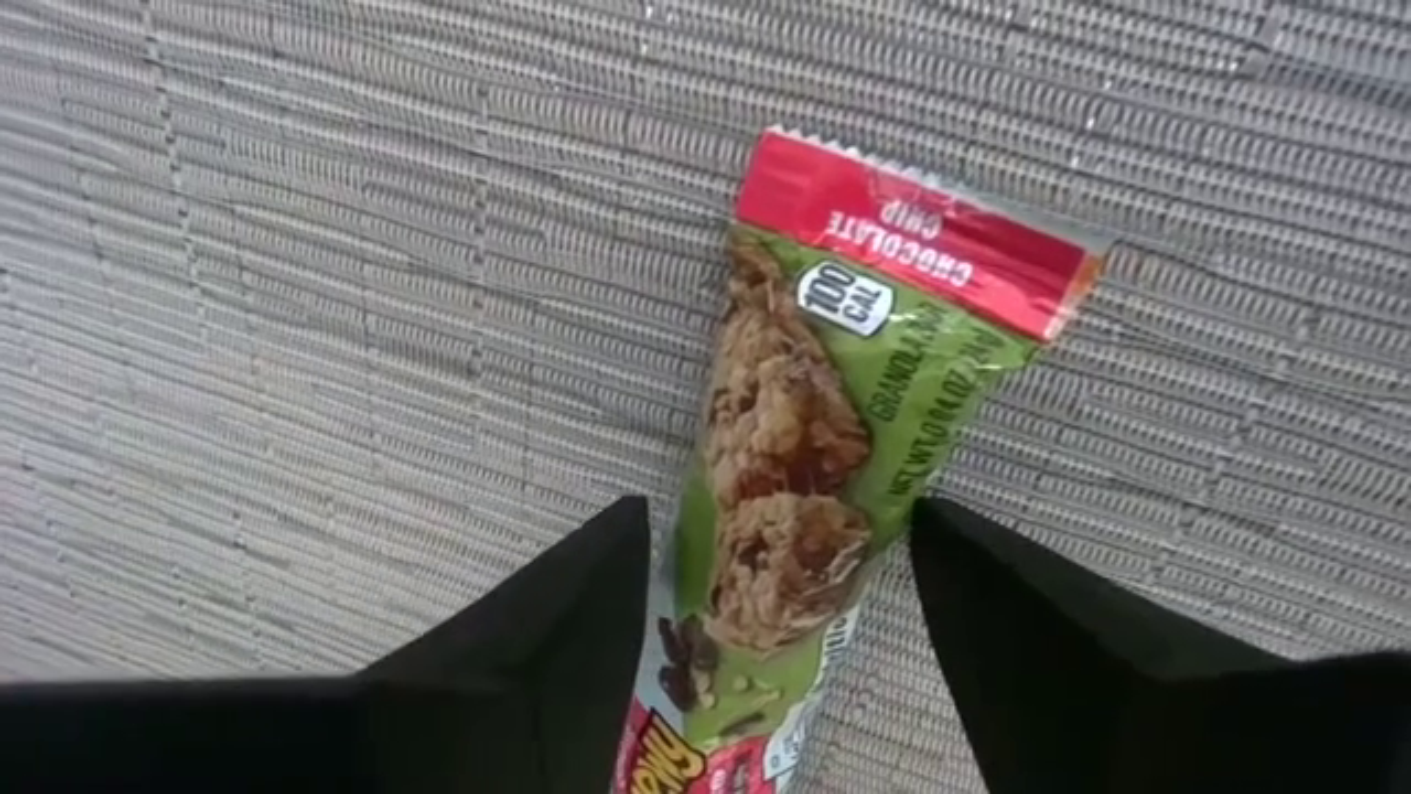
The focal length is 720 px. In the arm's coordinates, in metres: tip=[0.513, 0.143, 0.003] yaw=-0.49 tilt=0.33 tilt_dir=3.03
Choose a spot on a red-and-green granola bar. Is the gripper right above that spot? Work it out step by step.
Red-and-green granola bar: pixel (849, 420)
Going straight down, the gripper lands at: (786, 520)
Gap right in the picture ≈ 0.009 m
Gap up in the picture ≈ 0.025 m
Picture right, in the arm's axes = (cos(yaw), sin(yaw)) = (cos(-0.49), sin(-0.49)) = (0.882, -0.471)
Picture up, in the arm's axes = (-sin(yaw), cos(yaw)) = (0.471, 0.882)
Move = gap right * picture right + gap up * picture up = 0.009 * (0.882, -0.471) + 0.025 * (0.471, 0.882) = (0.020, 0.018) m
Goal = tip + move = (0.513, 0.143) + (0.020, 0.018) = (0.533, 0.161) m
Length of the move = sqrt(0.020^2 + 0.018^2) = 0.027 m
Lined up (within 0.02 m)? 0.027 >= 0.02, so no
